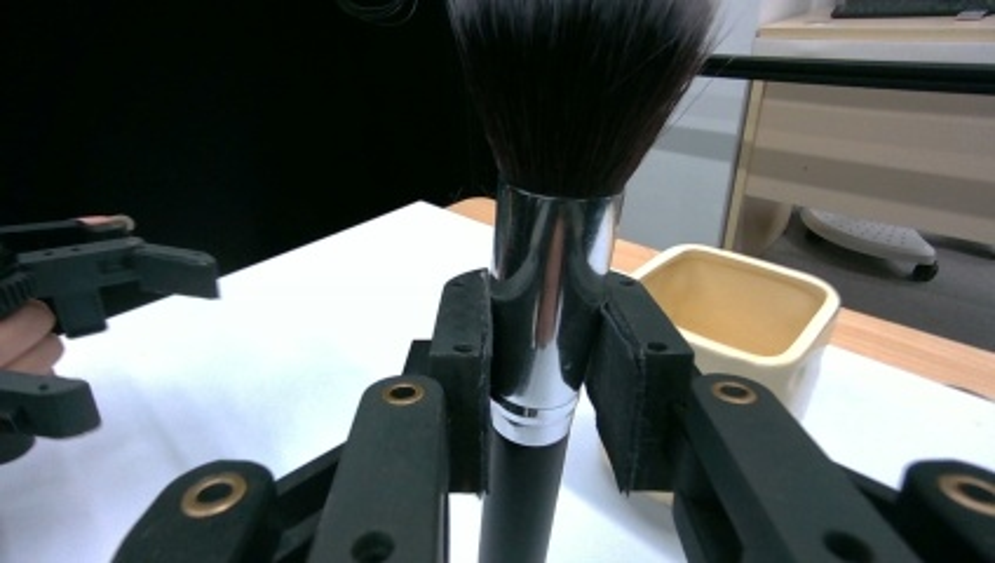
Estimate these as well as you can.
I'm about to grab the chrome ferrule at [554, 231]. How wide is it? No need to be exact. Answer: 0.02 metres.
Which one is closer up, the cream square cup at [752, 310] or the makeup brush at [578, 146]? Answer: The makeup brush.
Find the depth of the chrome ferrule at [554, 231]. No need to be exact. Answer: 0.08 metres.
